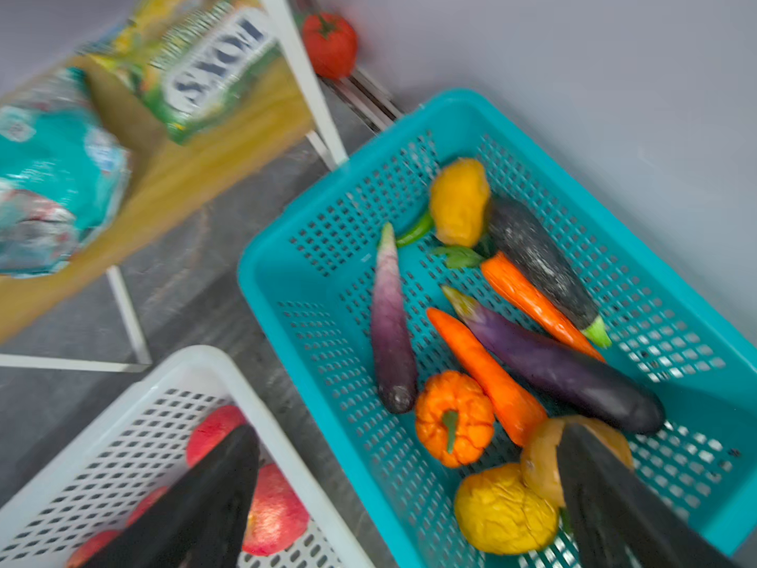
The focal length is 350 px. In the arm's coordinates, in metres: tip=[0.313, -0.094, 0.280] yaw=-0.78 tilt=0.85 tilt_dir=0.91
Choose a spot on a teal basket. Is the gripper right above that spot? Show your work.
Teal basket: pixel (715, 430)
Going straight down, the gripper lands at: (436, 408)
Gap right in the picture ≈ 0.201 m
Gap up in the picture ≈ -0.015 m
Picture right, in the arm's axes = (cos(yaw), sin(yaw)) = (cos(-0.78), sin(-0.78)) = (0.711, -0.703)
Picture up, in the arm's axes = (-sin(yaw), cos(yaw)) = (0.703, 0.711)
Move = gap right × picture right + gap up × picture up = 0.201 × (0.711, -0.703) + (-0.015) × (0.703, 0.711) = (0.132, -0.152) m
Target = tip + move = (0.313, -0.094) + (0.132, -0.152) = (0.445, -0.246) m
Length of the move = √(0.132² + (-0.152)²) = 0.201 m
Lined up (within 0.02 m)? 0.201 ≥ 0.02, so no
